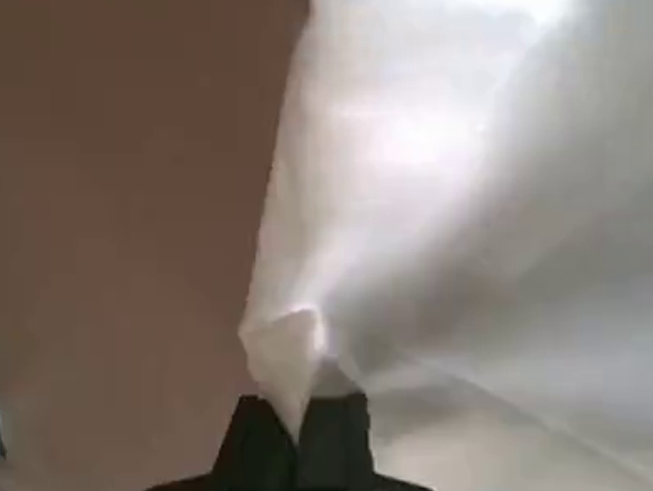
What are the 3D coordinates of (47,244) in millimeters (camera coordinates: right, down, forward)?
(-102, 0, 239)

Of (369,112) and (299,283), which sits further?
(299,283)

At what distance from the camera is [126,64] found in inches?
6.31

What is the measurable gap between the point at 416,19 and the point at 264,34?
38mm

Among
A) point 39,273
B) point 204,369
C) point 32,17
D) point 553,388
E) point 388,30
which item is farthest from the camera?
point 39,273

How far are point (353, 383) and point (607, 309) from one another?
0.191ft

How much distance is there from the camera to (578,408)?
0.138 meters

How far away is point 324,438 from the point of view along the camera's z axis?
0.416 feet

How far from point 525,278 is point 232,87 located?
7.6cm

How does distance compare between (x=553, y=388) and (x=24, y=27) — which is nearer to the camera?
(x=553, y=388)

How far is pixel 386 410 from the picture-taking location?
0.157 m

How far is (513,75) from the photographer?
0.107 metres

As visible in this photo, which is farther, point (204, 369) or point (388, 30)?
point (204, 369)

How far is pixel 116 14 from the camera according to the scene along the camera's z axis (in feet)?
0.500

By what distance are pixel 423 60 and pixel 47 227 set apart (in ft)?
0.557

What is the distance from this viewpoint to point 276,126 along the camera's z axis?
5.67 inches

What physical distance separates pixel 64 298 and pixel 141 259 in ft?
0.220

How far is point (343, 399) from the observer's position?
0.142m

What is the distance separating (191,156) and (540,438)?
0.110 m

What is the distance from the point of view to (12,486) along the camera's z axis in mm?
486

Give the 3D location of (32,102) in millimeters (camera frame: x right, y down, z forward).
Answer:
(-87, -43, 193)

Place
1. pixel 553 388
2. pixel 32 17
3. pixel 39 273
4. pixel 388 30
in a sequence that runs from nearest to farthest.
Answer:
pixel 388 30 < pixel 553 388 < pixel 32 17 < pixel 39 273

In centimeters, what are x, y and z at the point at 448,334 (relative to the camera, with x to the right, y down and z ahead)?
(2.8, 2.0, 14.6)
